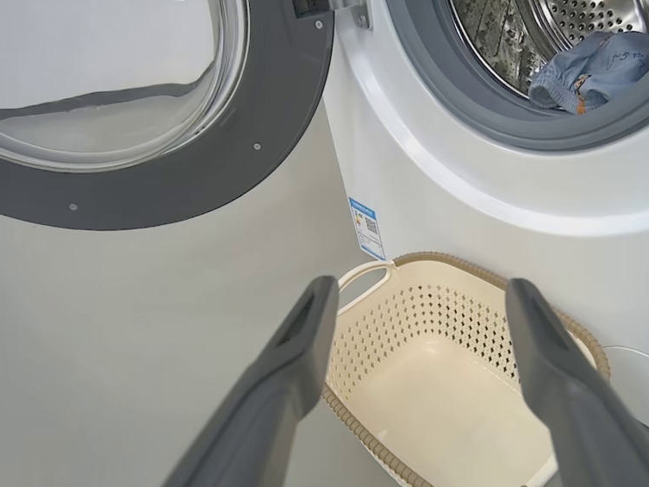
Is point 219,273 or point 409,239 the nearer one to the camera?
point 409,239

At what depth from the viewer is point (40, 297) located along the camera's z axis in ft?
2.842

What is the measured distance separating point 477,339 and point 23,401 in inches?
24.73

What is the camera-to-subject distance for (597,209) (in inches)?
12.75

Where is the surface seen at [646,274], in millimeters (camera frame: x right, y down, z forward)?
(257, 27, 299)

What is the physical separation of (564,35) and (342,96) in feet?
1.149

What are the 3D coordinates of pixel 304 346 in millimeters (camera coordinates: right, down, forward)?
(-3, 19, 80)

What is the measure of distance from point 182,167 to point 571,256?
1.331ft

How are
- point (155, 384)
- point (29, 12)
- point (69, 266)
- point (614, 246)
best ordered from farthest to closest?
point (69, 266) > point (155, 384) > point (29, 12) > point (614, 246)

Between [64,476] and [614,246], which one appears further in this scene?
[64,476]

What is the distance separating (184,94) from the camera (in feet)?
1.434

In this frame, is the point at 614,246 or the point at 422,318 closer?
the point at 614,246

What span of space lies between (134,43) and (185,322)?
1.466 ft

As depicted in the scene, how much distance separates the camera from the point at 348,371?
0.521m

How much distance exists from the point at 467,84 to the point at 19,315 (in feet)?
2.766

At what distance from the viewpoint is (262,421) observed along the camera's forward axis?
2.66 inches

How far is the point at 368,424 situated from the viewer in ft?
1.654

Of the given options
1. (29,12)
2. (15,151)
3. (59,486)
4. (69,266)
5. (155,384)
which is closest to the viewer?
(29,12)

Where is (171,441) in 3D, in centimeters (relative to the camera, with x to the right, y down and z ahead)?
(-17.7, 23.6, 55.7)

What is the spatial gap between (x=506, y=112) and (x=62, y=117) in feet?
1.316

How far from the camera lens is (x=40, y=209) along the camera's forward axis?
0.483 metres

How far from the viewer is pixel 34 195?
47.2cm

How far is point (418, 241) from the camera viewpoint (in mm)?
560
